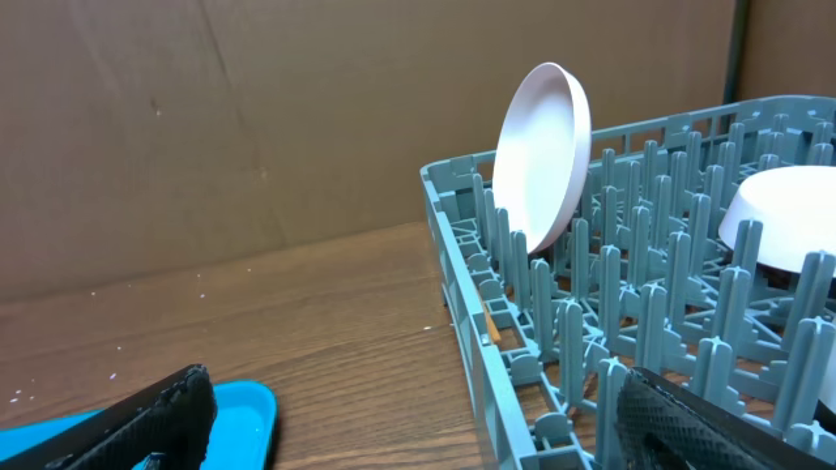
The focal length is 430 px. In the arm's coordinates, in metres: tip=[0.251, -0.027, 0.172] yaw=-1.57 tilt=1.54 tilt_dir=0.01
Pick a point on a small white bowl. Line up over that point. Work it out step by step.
Small white bowl: at (785, 196)
Spot straight below the gripper: below the picture
Offset right in the picture ≈ 0.264 m
Offset up in the picture ≈ 0.227 m
Picture right, in the arm's axes = (cos(yaw), sin(yaw)) = (cos(-1.57), sin(-1.57)) = (0.001, -1.000)
Picture up, in the arm's axes = (-sin(yaw), cos(yaw)) = (1.000, 0.001)
Move = offset right × picture right + offset up × picture up = 0.264 × (0.001, -1.000) + 0.227 × (1.000, 0.001) = (0.227, -0.264) m
Target = tip + move = (0.251, -0.027) + (0.227, -0.264) = (0.478, -0.291) m
Distance to move = √(0.227² + (-0.264)²) = 0.348 m
Lined up to begin with (within 0.02 m)? 0.348 ≥ 0.02, so no
